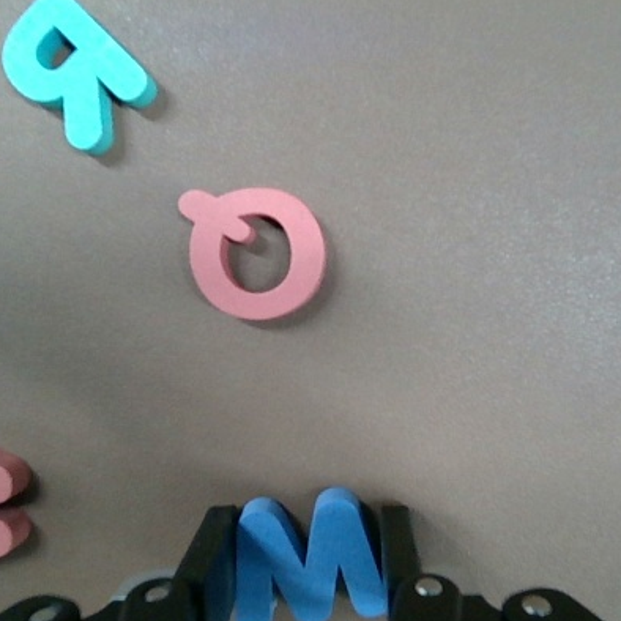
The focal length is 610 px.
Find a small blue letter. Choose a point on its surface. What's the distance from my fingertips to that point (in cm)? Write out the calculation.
Where the fingertips would meet: at (308, 536), depth ~ 16.4 cm
Small blue letter: at (55, 24), depth ~ 14.5 cm
Forward = object depth - fingertip depth = 14.5 - 16.4 = -1.9 cm
Right of the fingertips ~ -5.9 cm
Down from the fingertips ~ -12.9 cm
Straight-line distance = sqrt(forward**2 + right**2 + down**2) = sqrt((-1.9)**2 + (-5.9)**2 + (-12.9)**2) = 14.3 cm
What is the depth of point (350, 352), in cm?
15.3
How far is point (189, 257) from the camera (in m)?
0.146
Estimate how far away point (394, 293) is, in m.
0.152
